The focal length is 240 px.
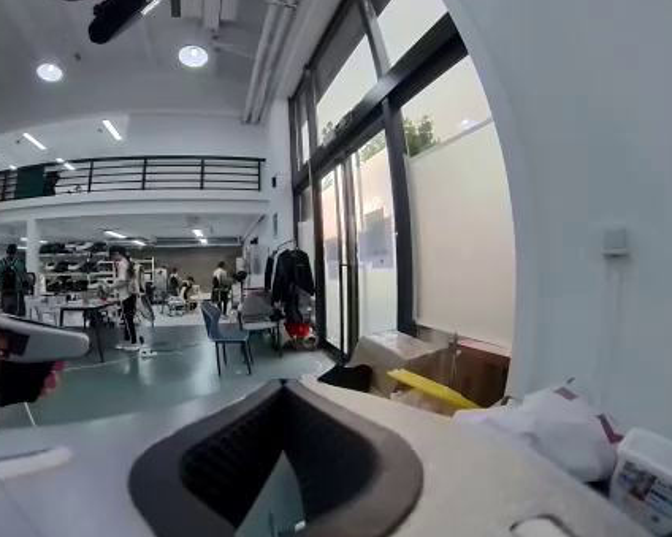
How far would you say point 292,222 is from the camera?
3661 millimetres

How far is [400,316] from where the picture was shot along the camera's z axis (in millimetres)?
1760

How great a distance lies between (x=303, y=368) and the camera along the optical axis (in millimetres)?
2365

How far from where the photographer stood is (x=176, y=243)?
15.621 feet

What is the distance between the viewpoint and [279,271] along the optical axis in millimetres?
2751

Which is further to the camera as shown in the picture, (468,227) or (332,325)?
(332,325)

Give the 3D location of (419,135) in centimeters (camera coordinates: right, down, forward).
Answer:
(61.2, -91.9, 156.4)

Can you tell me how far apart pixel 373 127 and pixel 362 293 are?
1473 millimetres

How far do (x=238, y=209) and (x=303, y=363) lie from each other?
3.014 metres

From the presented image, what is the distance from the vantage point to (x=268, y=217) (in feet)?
13.631

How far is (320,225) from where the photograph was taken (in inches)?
113.92

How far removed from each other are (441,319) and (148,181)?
4.756m

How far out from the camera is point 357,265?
2280 millimetres

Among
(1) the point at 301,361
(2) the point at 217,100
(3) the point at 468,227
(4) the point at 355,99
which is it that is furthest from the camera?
(2) the point at 217,100

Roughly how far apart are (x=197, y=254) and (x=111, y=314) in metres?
2.369

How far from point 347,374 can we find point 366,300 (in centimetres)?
88.8

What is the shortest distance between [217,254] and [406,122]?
498.0 centimetres

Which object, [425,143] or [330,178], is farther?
[330,178]

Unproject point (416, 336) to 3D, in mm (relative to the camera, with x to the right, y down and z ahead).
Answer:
(572, 476, 1677)

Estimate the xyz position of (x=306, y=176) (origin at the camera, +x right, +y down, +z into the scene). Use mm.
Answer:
(-382, -1288, 3204)

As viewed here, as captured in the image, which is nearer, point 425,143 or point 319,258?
point 425,143

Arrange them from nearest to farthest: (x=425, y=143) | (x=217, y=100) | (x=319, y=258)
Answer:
(x=425, y=143) < (x=319, y=258) < (x=217, y=100)

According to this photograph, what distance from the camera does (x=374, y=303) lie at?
81.85 inches
